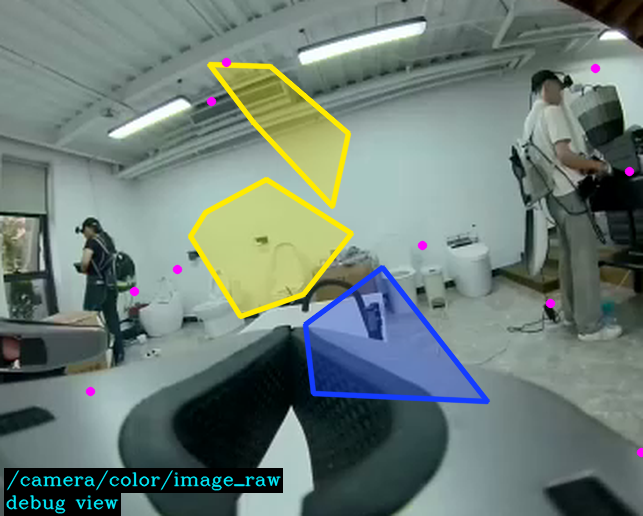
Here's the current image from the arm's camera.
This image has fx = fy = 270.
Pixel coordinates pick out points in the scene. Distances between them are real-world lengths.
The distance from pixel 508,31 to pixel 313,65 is 10.7 ft.
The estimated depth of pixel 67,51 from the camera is 5.6 ft.
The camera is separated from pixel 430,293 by 12.1 ft.
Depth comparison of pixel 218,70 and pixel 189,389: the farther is pixel 218,70.
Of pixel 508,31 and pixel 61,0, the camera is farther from pixel 508,31.
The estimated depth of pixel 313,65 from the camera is 11.4 ft.
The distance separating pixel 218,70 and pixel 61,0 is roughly 7.3 ft.
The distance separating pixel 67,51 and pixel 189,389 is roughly 13.0 ft.
